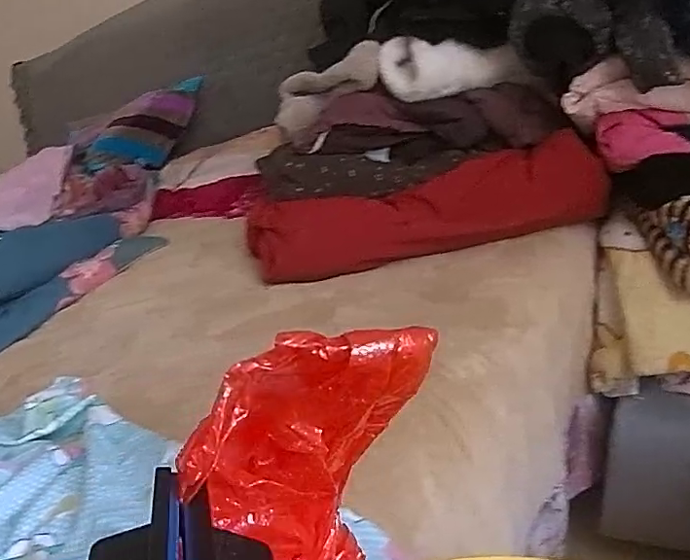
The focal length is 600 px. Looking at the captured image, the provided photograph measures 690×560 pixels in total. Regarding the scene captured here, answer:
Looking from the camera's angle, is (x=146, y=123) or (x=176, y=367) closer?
(x=176, y=367)

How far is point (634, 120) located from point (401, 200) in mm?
351

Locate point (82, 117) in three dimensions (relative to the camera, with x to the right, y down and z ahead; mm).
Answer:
(-932, -625, 1993)

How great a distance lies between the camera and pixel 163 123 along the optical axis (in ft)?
5.406

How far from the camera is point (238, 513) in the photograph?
12.2 cm

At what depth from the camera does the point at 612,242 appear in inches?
30.42

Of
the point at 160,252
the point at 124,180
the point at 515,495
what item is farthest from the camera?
the point at 124,180

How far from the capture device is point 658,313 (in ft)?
2.233

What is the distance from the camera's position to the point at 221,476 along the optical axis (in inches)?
4.83

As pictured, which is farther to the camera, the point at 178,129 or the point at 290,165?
the point at 178,129

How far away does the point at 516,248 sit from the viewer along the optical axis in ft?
2.490

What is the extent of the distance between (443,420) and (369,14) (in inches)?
31.05

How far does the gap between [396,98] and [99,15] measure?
5.561ft

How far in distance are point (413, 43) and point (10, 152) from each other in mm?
2626

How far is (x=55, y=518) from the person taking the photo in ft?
1.413

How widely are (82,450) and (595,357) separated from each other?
645 millimetres

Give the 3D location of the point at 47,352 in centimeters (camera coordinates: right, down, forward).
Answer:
(-46.5, 11.1, 85.0)

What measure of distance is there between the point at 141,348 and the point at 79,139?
52.74 inches

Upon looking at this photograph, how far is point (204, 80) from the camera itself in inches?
65.78

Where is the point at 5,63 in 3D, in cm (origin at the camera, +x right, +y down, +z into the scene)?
(-157.2, -111.5, 243.6)

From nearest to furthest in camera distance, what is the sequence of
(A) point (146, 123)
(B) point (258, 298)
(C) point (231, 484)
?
(C) point (231, 484)
(B) point (258, 298)
(A) point (146, 123)

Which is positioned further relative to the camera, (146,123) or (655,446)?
(146,123)

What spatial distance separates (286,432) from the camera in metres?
0.128
